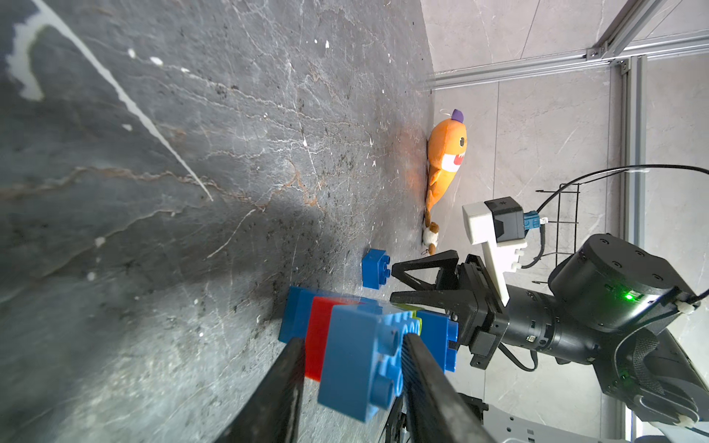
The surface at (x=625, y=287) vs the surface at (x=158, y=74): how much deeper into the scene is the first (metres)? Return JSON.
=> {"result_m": 0.107}
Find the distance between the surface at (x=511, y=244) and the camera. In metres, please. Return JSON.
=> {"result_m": 0.223}
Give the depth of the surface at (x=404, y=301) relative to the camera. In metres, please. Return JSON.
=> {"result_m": 0.252}
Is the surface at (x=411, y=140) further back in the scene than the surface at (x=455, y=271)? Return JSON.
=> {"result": true}
